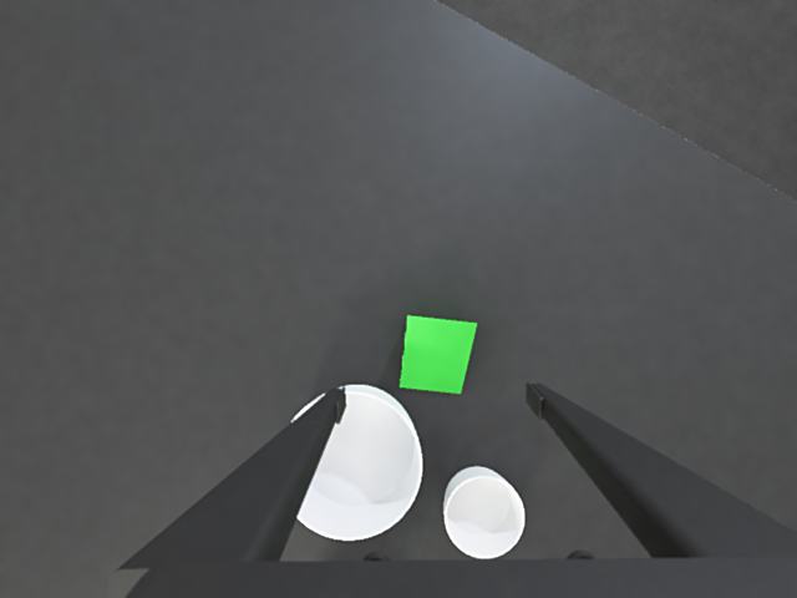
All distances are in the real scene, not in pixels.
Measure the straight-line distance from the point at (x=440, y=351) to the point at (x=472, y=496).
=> Approx. 14 cm
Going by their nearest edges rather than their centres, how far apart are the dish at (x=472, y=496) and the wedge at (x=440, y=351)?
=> Approx. 6 cm
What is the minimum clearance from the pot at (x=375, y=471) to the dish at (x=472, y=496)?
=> Approx. 3 cm
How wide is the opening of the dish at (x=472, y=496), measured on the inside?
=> Approx. 6 cm
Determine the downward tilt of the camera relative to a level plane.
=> Approx. 87 degrees
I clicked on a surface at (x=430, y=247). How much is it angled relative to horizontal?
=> Approx. 0 degrees
